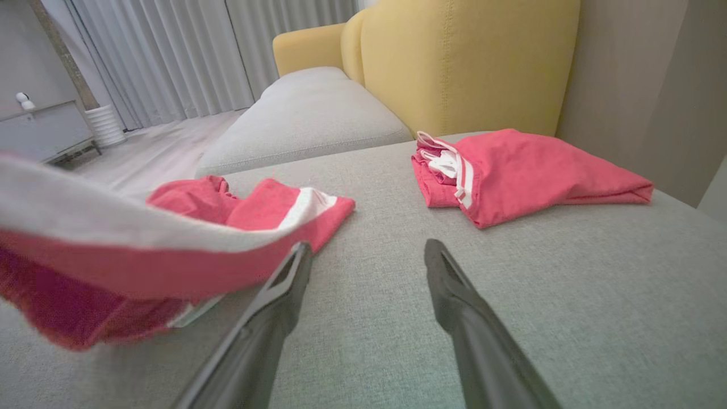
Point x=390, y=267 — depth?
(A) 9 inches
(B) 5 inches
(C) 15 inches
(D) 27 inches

(A)

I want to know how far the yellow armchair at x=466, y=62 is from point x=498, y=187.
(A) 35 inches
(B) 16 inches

(B)

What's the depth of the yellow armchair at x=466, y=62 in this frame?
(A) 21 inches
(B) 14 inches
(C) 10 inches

(A)

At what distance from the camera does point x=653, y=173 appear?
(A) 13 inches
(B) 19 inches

(B)

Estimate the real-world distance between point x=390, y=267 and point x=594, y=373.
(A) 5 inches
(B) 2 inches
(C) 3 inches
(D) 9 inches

(A)

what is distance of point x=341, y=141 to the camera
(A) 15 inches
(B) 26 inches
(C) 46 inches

(B)

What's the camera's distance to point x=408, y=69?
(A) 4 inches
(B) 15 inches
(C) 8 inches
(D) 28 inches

(D)

